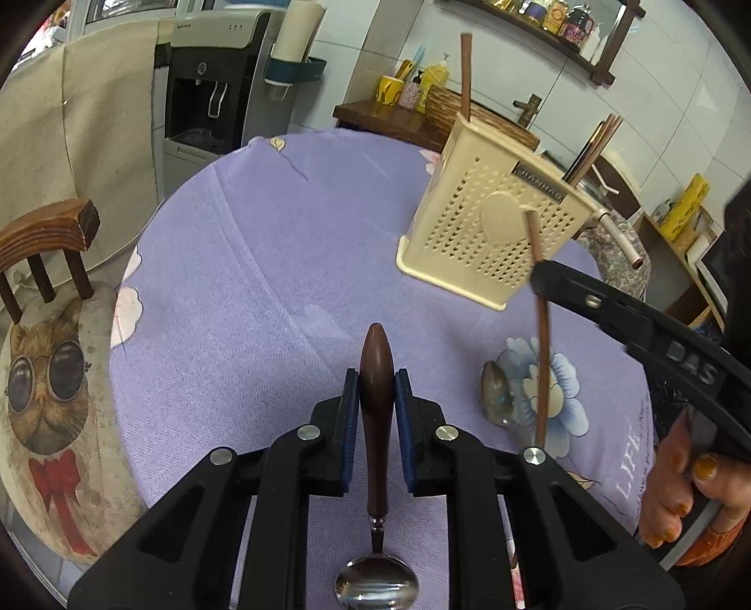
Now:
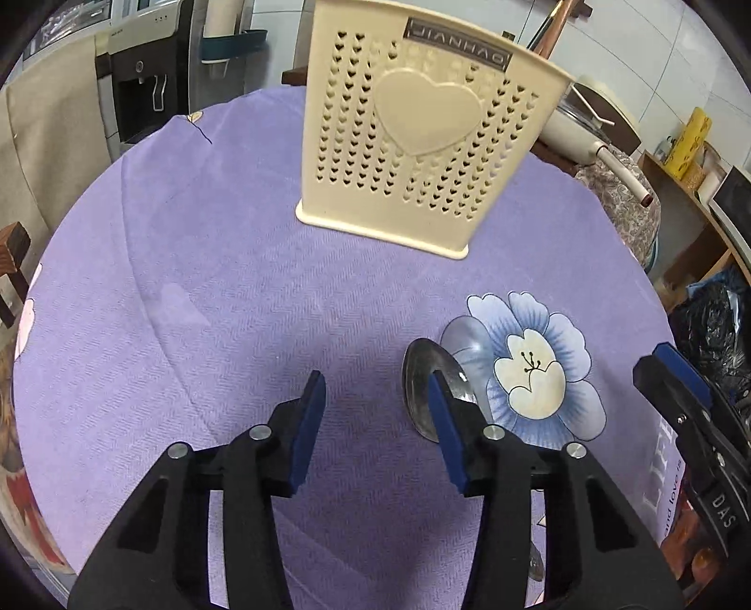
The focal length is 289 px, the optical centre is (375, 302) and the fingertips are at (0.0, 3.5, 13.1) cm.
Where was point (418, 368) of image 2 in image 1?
[486, 382]
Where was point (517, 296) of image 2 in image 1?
[535, 339]
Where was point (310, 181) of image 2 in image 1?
[418, 245]
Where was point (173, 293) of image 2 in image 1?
[317, 312]
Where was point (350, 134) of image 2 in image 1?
[458, 222]
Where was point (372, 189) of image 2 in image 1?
[459, 259]
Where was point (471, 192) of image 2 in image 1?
[519, 269]
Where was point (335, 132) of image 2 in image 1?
[449, 219]
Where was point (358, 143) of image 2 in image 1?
[461, 229]
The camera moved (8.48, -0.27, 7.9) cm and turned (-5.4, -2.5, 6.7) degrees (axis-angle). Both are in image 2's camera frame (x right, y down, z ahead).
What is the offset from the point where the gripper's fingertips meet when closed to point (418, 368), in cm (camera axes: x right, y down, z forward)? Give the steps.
Match in image 1: (486, 382)
Lens distortion: too large to triangulate
Depth ≈ 13.4 cm
Right of the camera = (x − centre x) × depth / focal length = (418 − 375) × 13.4 / 289 = 2.0 cm
Down from the camera = (y − centre y) × depth / focal length = (368 − 302) × 13.4 / 289 = 3.1 cm
From the fingertips = (right, down, depth) − fingertips = (2.0, 3.1, 13.4) − (0.0, 3.5, 13.1) = (2.0, -0.4, 0.3) cm
Would the fingertips close on that exact spot? maybe
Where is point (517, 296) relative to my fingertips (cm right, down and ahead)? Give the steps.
Match in image 1: (535, 339)
Lens distortion: too large to triangulate
Depth ≈ 20.2 cm
Right of the camera ≈ 10.8 cm
Down from the camera ≈ -0.5 cm
From the fingertips = (right, down, depth) − fingertips = (10.8, -0.5, 20.2) − (0.0, 3.5, 13.1) = (10.8, -4.0, 7.1) cm
Would the fingertips close on that exact spot? no
